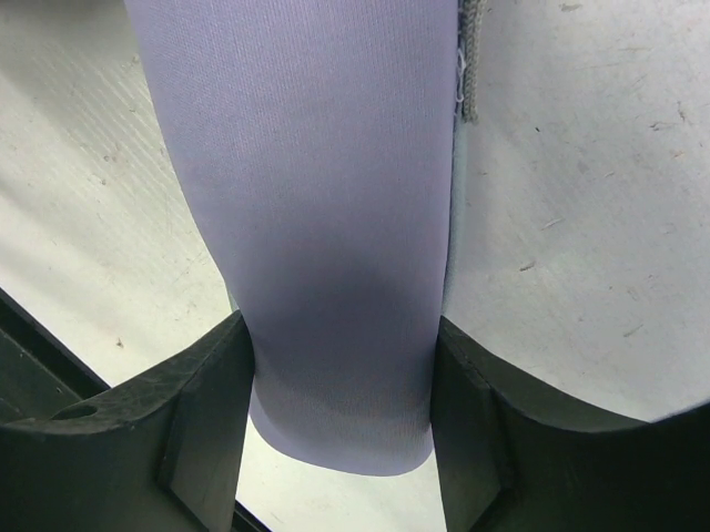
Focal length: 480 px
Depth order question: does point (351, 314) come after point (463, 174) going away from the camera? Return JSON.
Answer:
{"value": false}
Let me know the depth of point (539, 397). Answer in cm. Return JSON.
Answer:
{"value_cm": 8.2}
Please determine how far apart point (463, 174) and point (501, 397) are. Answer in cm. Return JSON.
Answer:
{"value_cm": 7.7}
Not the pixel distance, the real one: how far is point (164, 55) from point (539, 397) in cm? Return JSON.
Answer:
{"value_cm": 9.1}
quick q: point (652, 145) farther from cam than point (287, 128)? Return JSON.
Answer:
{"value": true}
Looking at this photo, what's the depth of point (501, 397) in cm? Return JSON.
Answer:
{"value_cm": 8.1}
